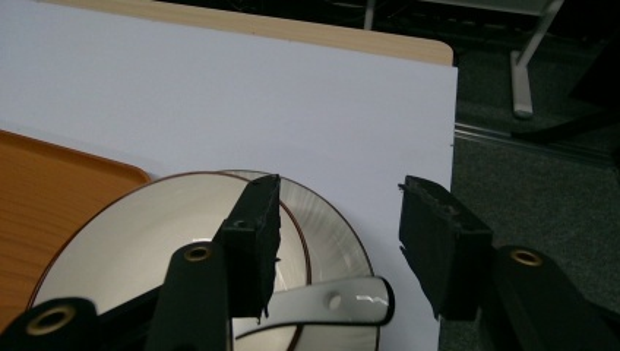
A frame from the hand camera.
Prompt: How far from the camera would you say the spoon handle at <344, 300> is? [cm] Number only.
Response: 12.0

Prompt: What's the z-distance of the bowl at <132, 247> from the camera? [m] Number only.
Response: 0.150

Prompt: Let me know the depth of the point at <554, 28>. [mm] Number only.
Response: 1794

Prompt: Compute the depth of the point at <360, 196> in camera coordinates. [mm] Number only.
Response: 251

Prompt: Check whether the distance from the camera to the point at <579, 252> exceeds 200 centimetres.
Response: No.

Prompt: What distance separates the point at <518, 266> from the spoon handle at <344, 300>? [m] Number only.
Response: 0.070

